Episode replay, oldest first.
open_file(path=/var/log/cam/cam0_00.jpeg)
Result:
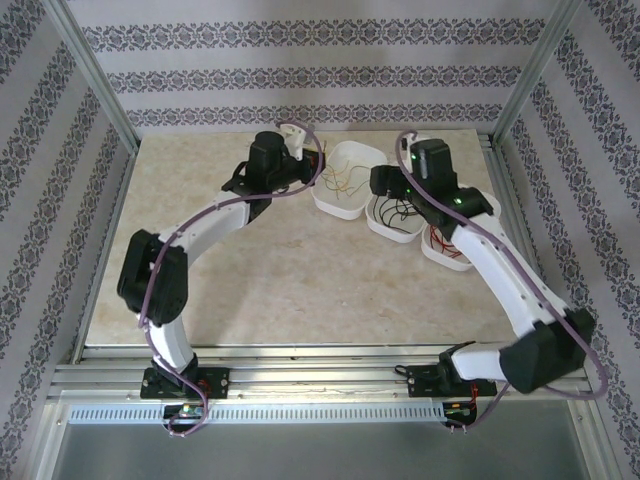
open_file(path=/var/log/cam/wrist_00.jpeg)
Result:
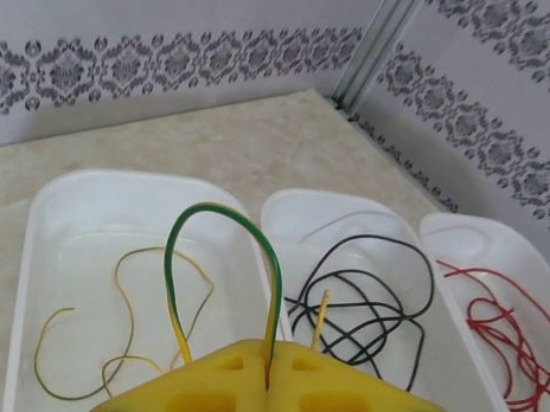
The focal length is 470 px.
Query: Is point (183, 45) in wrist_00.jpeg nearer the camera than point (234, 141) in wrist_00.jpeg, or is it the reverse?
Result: Point (183, 45) in wrist_00.jpeg
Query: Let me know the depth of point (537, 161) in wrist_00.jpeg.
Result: 60.1 cm
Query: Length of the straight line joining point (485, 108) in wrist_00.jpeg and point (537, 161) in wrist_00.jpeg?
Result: 9.6 cm
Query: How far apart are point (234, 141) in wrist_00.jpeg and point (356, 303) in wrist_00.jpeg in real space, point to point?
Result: 23.7 cm
